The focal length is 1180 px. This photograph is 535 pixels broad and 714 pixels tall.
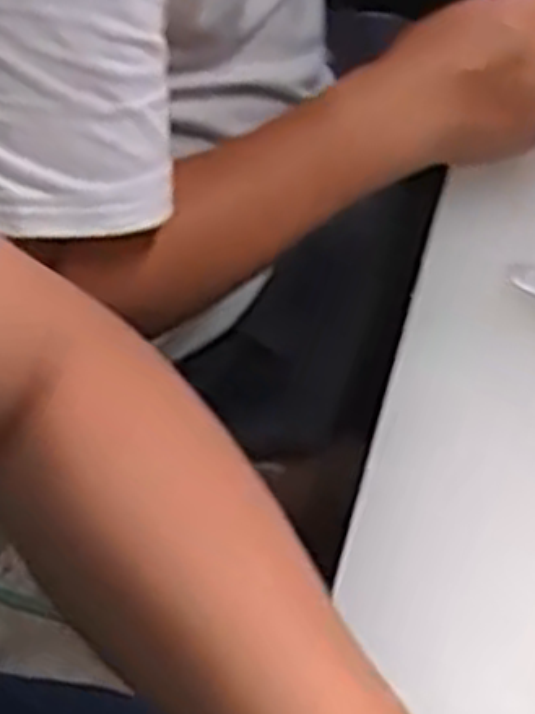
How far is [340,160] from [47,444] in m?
0.232

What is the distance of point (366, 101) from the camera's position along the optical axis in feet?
1.892

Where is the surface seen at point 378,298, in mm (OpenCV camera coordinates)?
(71, -38, 755)

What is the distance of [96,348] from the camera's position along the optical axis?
43.0 centimetres

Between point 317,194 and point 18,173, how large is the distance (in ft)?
0.460

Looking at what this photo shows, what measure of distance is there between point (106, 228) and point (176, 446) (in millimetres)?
139

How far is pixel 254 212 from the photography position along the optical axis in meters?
0.562

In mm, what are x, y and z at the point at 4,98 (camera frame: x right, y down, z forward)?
(-106, -105, 487)

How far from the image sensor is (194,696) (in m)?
0.386

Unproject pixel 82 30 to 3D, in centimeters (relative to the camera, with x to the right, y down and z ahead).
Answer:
(-7.4, -13.1, 47.4)

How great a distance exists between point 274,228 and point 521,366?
0.445 ft

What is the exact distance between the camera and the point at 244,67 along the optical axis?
2.279 feet

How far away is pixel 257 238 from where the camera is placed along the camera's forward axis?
22.22 inches

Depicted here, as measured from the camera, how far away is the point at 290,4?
746mm

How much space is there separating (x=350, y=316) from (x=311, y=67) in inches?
6.40

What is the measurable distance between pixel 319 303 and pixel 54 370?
36.5 cm

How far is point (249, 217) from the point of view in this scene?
0.562 m

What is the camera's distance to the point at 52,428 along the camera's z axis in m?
0.408
